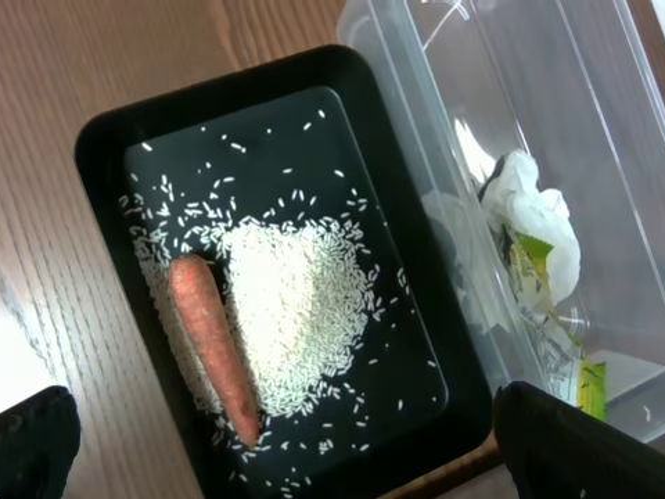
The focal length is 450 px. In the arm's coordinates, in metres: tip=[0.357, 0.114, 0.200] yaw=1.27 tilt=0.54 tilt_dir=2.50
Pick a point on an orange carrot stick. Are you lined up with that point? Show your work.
Orange carrot stick: pixel (218, 348)
Where the gripper would land: (223, 319)
Error right in the picture ≈ -0.003 m
Error up in the picture ≈ -0.018 m
Picture right, in the arm's axes = (cos(yaw), sin(yaw)) = (cos(1.27), sin(1.27)) = (0.296, 0.955)
Picture up, in the arm's axes = (-sin(yaw), cos(yaw)) = (-0.955, 0.296)
Move = error right × picture right + error up × picture up = -0.003 × (0.296, 0.955) + (-0.018) × (-0.955, 0.296) = (0.016, -0.008) m
Goal = tip + move = (0.357, 0.114) + (0.016, -0.008) = (0.373, 0.106) m
Length of the move = √(0.016² + (-0.008)²) = 0.018 m
Lined up (within 0.02 m)? 0.018 < 0.02, so yes
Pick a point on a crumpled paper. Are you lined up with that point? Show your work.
Crumpled paper: pixel (529, 214)
Where the gripper would land: (223, 319)
Error right in the picture ≈ 0.208 m
Error up in the picture ≈ 0.070 m
Picture right, in the arm's axes = (cos(yaw), sin(yaw)) = (cos(1.27), sin(1.27)) = (0.296, 0.955)
Picture up, in the arm's axes = (-sin(yaw), cos(yaw)) = (-0.955, 0.296)
Move = error right × picture right + error up × picture up = 0.208 × (0.296, 0.955) + 0.070 × (-0.955, 0.296) = (-0.005, 0.219) m
Goal = tip + move = (0.357, 0.114) + (-0.005, 0.219) = (0.352, 0.333) m
Length of the move = √((-0.005)² + 0.219²) = 0.219 m
Lined up (within 0.02 m)? 0.219 ≥ 0.02, so no
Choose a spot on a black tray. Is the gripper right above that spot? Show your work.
Black tray: pixel (107, 144)
Where the gripper would land: (223, 319)
Error right in the picture ≈ -0.073 m
Error up in the picture ≈ 0.108 m
Picture right, in the arm's axes = (cos(yaw), sin(yaw)) = (cos(1.27), sin(1.27)) = (0.296, 0.955)
Picture up, in the arm's axes = (-sin(yaw), cos(yaw)) = (-0.955, 0.296)
Move = error right × picture right + error up × picture up = -0.073 × (0.296, 0.955) + 0.108 × (-0.955, 0.296) = (-0.125, -0.038) m
Goal = tip + move = (0.357, 0.114) + (-0.125, -0.038) = (0.232, 0.076) m
Length of the move = √((-0.125)² + (-0.038)²) = 0.131 m
Lined up (within 0.02 m)? 0.131 ≥ 0.02, so no
